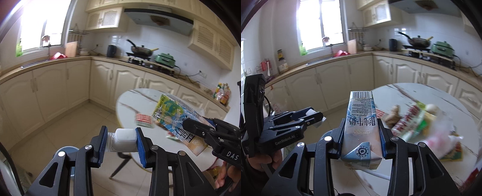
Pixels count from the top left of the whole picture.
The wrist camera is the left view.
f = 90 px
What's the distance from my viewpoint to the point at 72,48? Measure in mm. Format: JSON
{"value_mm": 1348}
